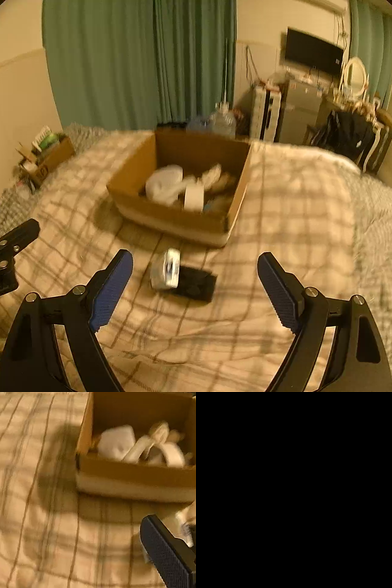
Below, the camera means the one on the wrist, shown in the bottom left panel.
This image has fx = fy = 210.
- shallower of the open cardboard box @ column 143, row 473 and pixel column 191, row 440: the open cardboard box @ column 143, row 473
- camera depth of pixel column 89, row 463: 28.4 cm
- pixel column 131, row 415 z distance from camera: 41.7 cm
- pixel column 42, row 488 distance to camera: 34.1 cm
- pixel column 154, row 503 depth value: 35.9 cm
